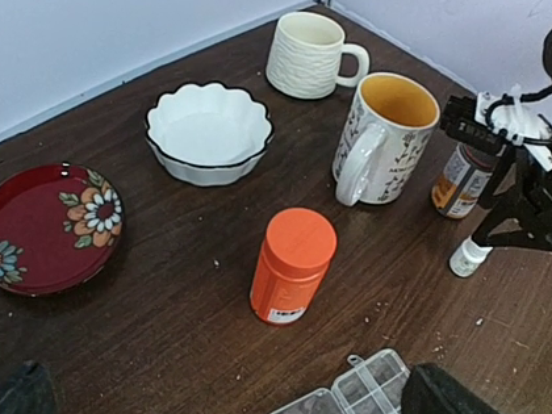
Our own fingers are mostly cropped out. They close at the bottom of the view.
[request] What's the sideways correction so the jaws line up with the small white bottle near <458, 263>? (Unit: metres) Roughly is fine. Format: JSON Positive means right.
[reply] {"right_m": 0.23}
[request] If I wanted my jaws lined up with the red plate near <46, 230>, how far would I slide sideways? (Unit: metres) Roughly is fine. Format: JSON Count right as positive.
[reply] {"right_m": -0.18}
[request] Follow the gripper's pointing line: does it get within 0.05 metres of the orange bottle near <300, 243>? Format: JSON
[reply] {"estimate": false}
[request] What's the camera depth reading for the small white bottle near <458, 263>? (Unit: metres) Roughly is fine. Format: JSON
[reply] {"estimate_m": 0.40}
